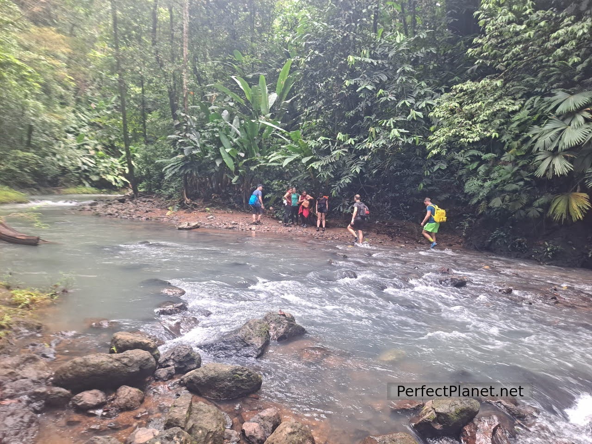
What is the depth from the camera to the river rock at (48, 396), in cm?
337.1
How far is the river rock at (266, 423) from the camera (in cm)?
339.3
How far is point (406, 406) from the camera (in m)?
3.861
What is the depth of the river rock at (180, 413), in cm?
310.7
